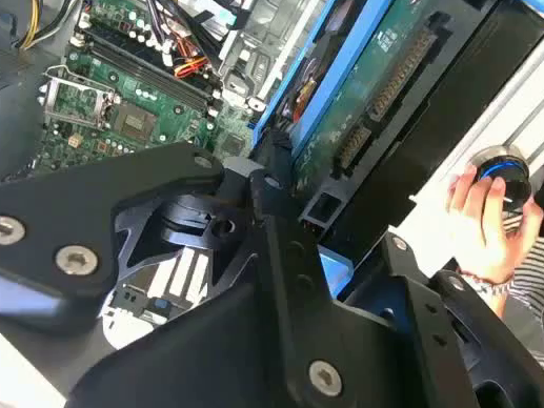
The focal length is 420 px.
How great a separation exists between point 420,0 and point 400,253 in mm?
67

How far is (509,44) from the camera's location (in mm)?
94

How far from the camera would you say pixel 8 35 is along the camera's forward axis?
17.16 inches

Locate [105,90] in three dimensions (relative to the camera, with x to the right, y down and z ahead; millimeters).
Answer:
(-179, -122, 451)

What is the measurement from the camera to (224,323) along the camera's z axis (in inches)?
2.84

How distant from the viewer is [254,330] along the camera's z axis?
7.4 centimetres

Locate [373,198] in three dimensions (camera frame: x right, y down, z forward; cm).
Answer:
(2.9, -0.2, 11.8)

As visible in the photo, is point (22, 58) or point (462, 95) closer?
point (462, 95)

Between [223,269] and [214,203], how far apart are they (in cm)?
1.7

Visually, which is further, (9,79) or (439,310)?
(9,79)

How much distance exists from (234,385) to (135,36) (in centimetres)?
42.1

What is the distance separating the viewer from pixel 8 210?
0.223ft

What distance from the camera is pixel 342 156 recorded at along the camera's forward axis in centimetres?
11.6

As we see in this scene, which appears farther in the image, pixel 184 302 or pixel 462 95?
pixel 184 302

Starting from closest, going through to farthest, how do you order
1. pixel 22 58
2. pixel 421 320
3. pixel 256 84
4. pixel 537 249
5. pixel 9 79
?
1. pixel 421 320
2. pixel 256 84
3. pixel 9 79
4. pixel 22 58
5. pixel 537 249

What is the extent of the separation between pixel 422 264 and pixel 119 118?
0.438m

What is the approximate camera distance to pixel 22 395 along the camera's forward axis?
0.204 ft

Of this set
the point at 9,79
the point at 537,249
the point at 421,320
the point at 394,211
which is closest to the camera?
the point at 421,320

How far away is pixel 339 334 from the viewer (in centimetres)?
7.2

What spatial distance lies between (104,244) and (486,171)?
49.0cm

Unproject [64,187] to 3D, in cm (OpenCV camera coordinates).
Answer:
(-3.8, -0.3, 7.8)

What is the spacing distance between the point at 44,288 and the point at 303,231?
0.053 m

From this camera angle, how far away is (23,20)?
430 millimetres
